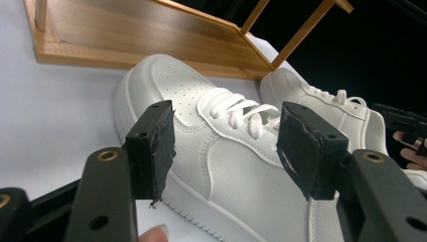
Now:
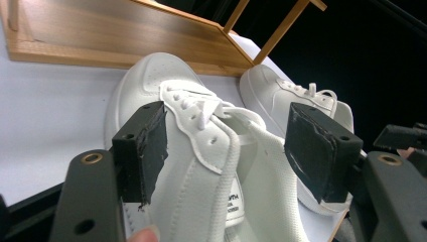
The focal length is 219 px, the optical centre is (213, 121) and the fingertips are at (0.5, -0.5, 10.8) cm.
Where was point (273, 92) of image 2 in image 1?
[298, 97]
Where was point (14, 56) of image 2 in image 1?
[41, 58]
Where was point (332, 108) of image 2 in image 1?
[365, 117]
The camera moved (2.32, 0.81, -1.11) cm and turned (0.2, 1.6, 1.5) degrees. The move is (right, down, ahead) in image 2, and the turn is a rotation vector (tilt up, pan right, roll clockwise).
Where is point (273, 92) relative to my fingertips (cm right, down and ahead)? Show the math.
In image 1: (298, 97)
Lens distortion: small
With the camera's turn undone = (298, 97) rotated by (-0.2, -1.6, -1.5) degrees = (290, 96)
Disparity in x = 290 − 273 = 17 px
Pixels from centre = 290 − 213 = 77 px
Depth = (focal length × move right − pixels from centre × move ahead) ÷ disparity = (219 × 2.32 − 77 × (-1.11)) ÷ 17 = (508.08 − (-85.47)) ÷ 17 = 593.55 ÷ 17 = 34.9 cm
Right of the camera = (x − centre x) × depth ÷ focal length = (273 − 213) × 34.9 ÷ 219 = 9.6 cm
Down from the camera = (y − centre y) × depth ÷ focal length = (92 − 121) × 34.9 ÷ 219 = -4.6 cm
From the fingertips = (right, down, depth) − fingertips = (9.6, -4.6, 34.9) − (0.5, -0.5, 10.8) = (9.1, -4.1, 24.1) cm
Would the fingertips close on that exact spot? no
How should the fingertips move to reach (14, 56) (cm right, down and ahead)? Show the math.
In image 1: (41, 58)
Lens distortion: small
With the camera's turn undone = (41, 58) rotated by (-0.2, -1.6, -1.5) degrees = (29, 62)
Disparity in x = 29 − 14 = 15 px
Pixels from centre = 29 − 213 = -184 px
Depth = (focal length × move right − pixels from centre × move ahead) ÷ disparity = (219 × 2.32 − (-184) × (-1.11)) ÷ 15 = (508.08 − 204.24) ÷ 15 = 303.84 ÷ 15 = 20.3 cm
Right of the camera ≈ -18.6 cm
Down from the camera ≈ -6.0 cm
From the fingertips = (right, down, depth) − fingertips = (-18.6, -6.0, 20.3) − (0.5, -0.5, 10.8) = (-19.1, -5.5, 9.5) cm
Would the fingertips close on that exact spot? no
